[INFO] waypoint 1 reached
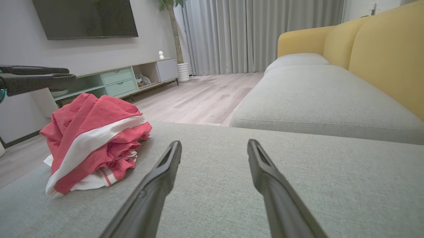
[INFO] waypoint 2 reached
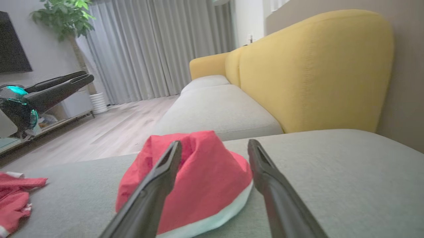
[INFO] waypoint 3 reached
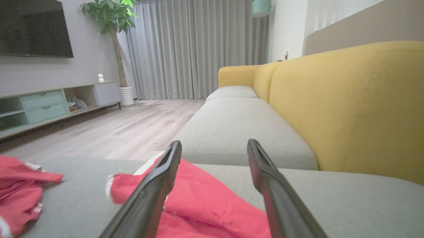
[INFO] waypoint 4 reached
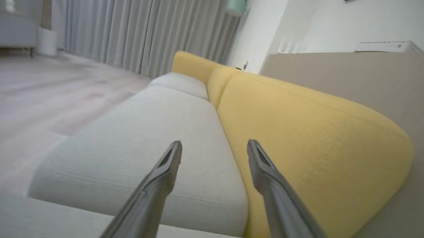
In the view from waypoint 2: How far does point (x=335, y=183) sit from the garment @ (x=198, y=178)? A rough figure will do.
22 cm
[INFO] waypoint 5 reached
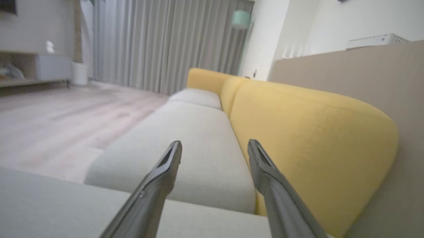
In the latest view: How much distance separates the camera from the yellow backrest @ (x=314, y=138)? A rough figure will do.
42 cm
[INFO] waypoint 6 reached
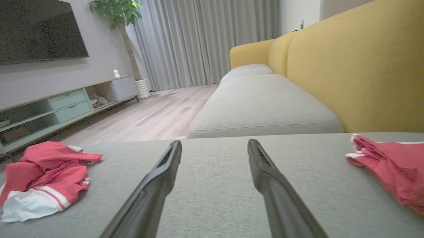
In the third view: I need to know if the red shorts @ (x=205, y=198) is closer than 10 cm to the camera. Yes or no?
no
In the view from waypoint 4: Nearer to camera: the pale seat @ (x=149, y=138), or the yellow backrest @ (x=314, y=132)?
the yellow backrest
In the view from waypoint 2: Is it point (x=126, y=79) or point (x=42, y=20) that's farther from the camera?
point (x=126, y=79)
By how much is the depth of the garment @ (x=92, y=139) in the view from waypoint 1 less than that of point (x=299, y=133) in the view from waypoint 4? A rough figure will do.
17 cm
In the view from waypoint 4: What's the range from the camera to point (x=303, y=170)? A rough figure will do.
38 cm
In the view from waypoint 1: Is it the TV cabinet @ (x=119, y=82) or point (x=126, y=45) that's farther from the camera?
point (x=126, y=45)
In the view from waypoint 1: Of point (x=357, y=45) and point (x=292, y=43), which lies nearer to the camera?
point (x=357, y=45)
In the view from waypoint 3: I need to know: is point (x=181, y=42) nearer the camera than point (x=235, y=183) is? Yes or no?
no
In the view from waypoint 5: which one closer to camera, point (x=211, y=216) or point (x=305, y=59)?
point (x=211, y=216)
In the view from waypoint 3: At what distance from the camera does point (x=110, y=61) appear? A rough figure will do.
306 cm
